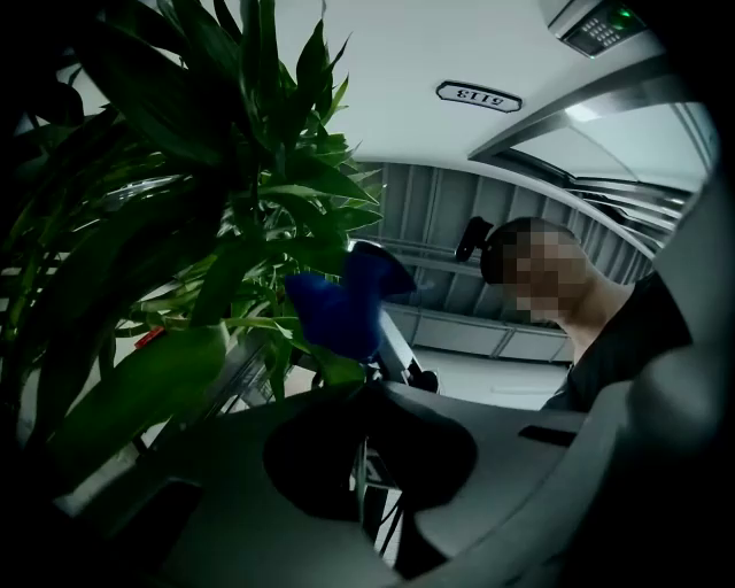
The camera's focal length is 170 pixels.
Query: Which sits closer to the camera, the point at 422,317 or the point at 430,175, in this frame?
Result: The point at 430,175
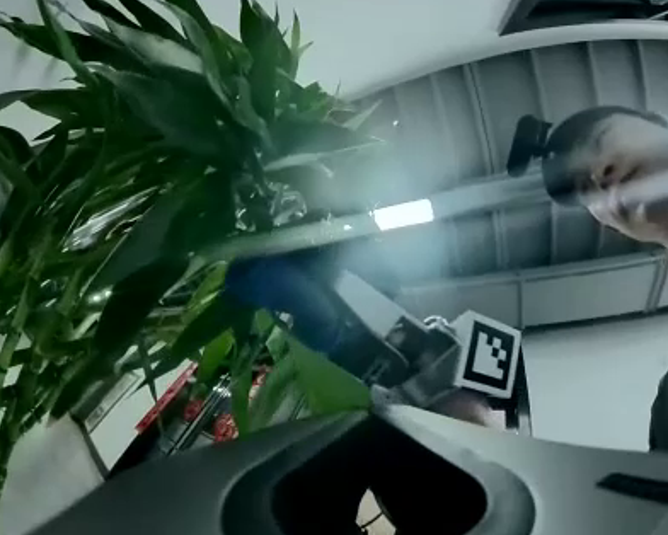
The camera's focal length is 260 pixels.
Query: Which sits closer to the camera, the point at 201,425 or the point at 414,251, in this frame?
Result: The point at 414,251
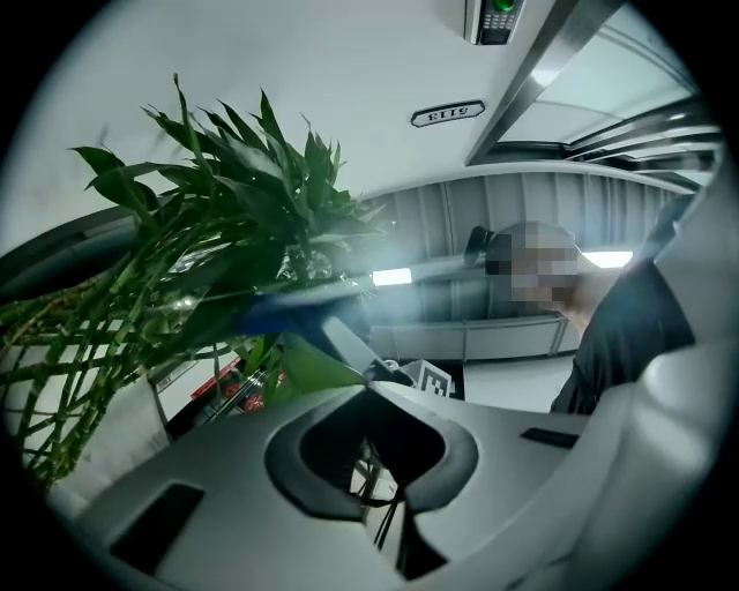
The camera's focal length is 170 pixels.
Query: Which sits closer to the camera, the point at 349,356 or the point at 464,331, in this frame?
Result: The point at 349,356
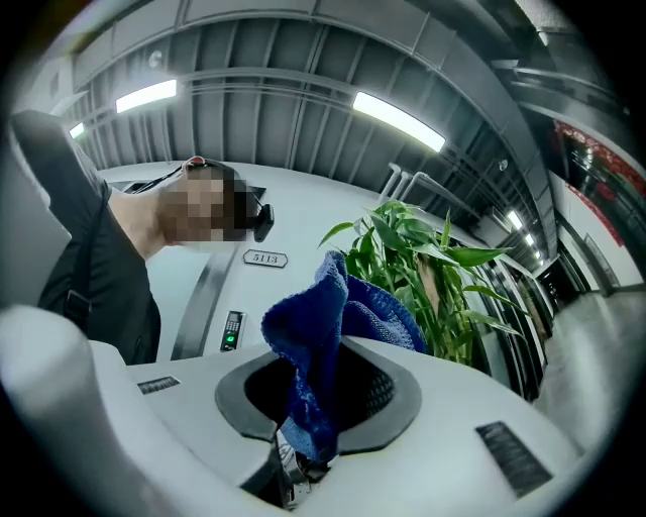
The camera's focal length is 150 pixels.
Query: Which sits closer to the camera, the point at 295,232 or the point at 454,214, in this frame?
Result: The point at 295,232
